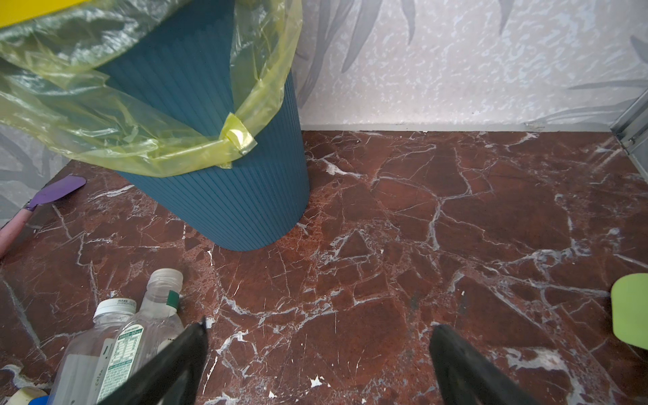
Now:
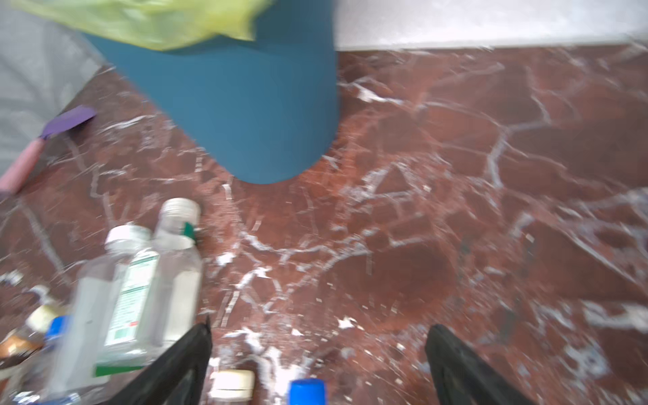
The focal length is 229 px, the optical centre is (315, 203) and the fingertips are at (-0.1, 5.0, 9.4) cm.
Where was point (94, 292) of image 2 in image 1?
[79, 369]
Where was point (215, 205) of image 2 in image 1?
[199, 271]
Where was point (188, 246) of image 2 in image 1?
[172, 314]
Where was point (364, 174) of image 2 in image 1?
[332, 240]
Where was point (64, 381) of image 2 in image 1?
out of view
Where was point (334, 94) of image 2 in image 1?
[305, 171]
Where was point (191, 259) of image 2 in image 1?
[175, 328]
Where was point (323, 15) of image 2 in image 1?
[293, 119]
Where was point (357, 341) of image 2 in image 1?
[326, 399]
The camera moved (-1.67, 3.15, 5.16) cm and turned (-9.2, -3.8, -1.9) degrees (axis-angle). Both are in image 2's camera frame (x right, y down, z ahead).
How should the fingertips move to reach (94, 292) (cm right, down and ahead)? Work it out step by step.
In image 1: (79, 369)
Lens distortion: small, but non-square pixels can throw off triangulation
Estimated depth ≈ 22.1 cm
Right of the camera ≈ -21.4 cm
Down from the camera ≈ 8.0 cm
Offset = (right, down, depth) - fingertips = (-21.4, 8.0, 22.1) - (-0.1, 5.0, 9.4) = (-21.3, 3.0, 12.7) cm
Is that point where the fingertips would close? no
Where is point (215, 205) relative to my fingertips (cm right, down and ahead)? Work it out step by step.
In image 1: (199, 271)
Lens distortion: small, but non-square pixels can throw off triangulation
Estimated depth ≈ 31.5 cm
Right of the camera ≈ -13.8 cm
Down from the camera ≈ 0.1 cm
Offset = (right, down, depth) - fingertips = (-13.8, 0.1, 31.5) - (-0.1, 5.0, 9.4) = (-13.7, -4.9, 22.1) cm
Is that point where the fingertips would close? no
